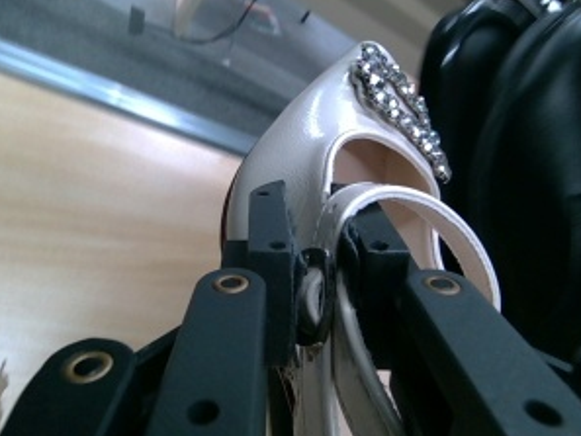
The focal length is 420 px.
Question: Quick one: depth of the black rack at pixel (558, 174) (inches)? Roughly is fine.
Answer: 9 inches.

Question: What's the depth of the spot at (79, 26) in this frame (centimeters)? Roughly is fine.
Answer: 119 centimeters.

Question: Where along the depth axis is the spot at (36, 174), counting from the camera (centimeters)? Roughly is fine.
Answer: 26 centimeters.

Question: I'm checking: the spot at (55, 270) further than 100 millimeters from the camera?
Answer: Yes.

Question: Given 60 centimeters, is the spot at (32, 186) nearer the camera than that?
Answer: Yes.

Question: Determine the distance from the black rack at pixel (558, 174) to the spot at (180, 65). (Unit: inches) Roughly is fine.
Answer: 54 inches.

